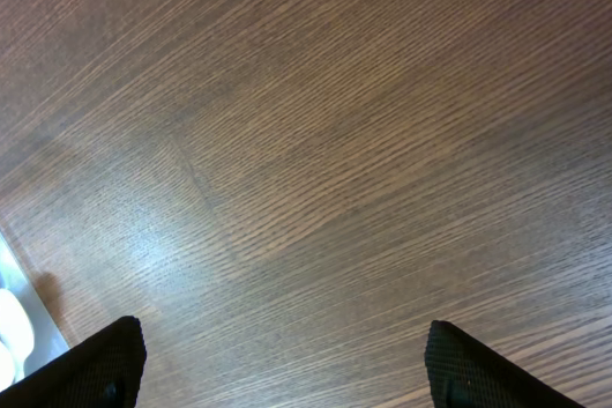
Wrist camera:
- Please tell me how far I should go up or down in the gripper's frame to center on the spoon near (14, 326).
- The TCP, moving up or down in the tool frame to center on the spoon near (14, 326), needs to go 5.1 inches down.
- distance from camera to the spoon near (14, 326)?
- Looks like 10.9 inches.
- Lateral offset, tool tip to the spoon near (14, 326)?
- For the spoon near (14, 326): 8.0 inches to the left.
